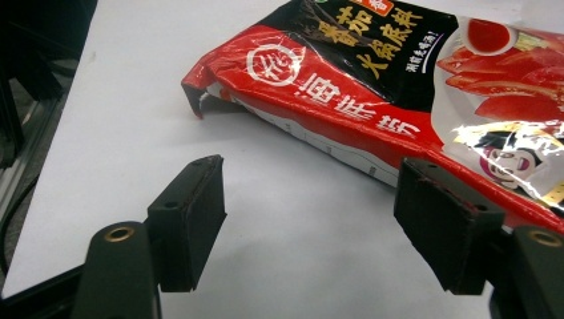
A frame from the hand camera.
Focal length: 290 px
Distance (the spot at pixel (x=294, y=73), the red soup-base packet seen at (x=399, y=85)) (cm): 5.4
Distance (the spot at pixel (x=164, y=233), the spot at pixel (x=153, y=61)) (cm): 16.9
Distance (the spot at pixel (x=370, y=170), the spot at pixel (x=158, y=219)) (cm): 9.3
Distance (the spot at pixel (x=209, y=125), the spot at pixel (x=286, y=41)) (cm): 6.1
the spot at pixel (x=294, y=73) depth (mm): 144
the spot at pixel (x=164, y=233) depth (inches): 2.6
